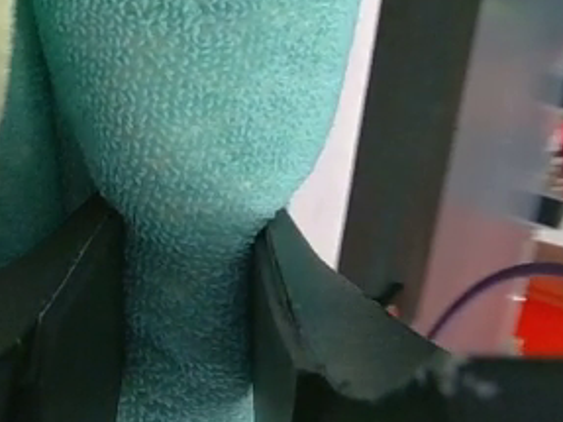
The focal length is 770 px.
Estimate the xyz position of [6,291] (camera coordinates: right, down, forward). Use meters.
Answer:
(-0.033, 0.010, 0.092)

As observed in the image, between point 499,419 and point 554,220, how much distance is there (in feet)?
2.671

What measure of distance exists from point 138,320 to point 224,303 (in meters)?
0.015

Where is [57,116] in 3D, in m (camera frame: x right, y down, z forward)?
(-0.035, -0.015, 0.118)

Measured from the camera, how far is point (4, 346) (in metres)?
0.074

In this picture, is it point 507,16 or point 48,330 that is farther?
point 507,16

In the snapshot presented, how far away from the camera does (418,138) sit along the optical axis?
0.360 m

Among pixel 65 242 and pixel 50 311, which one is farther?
pixel 65 242

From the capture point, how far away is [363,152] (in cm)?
30.0

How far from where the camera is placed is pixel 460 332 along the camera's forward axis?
2.030 feet

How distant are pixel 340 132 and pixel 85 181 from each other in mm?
159

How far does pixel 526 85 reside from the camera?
56.8 cm

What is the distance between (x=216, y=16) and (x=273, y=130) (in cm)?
2.1

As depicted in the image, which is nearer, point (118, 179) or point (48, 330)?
point (48, 330)

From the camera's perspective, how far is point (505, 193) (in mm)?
613

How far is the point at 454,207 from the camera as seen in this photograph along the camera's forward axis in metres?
0.470

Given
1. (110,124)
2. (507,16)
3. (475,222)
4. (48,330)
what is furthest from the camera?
(475,222)

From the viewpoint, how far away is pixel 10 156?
4.32 inches

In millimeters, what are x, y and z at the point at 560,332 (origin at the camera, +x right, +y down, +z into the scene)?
(371, 160, 1095)

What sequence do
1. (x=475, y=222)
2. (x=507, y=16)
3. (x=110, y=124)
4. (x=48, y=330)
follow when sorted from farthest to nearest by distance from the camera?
(x=475, y=222) → (x=507, y=16) → (x=110, y=124) → (x=48, y=330)

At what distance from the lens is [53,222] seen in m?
0.125

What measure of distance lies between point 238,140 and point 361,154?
0.618ft
